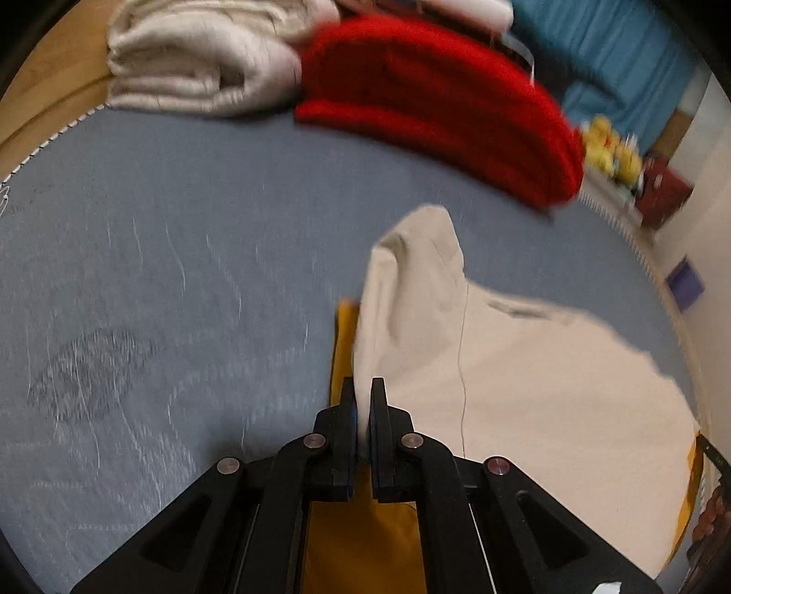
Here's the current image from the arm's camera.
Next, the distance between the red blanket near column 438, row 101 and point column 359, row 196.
9.0 inches
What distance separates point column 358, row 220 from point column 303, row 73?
12.2 inches
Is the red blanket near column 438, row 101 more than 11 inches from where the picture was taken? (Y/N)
Y
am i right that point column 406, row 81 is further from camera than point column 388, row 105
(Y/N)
N
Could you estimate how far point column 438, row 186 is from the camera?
16.7 inches
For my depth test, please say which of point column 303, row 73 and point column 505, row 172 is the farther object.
Point column 505, row 172
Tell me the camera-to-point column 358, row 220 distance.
12.0 inches
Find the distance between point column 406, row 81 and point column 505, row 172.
9.7 inches
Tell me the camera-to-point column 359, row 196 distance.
13.3 inches
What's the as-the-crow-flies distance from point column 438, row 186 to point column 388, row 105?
6.6 inches
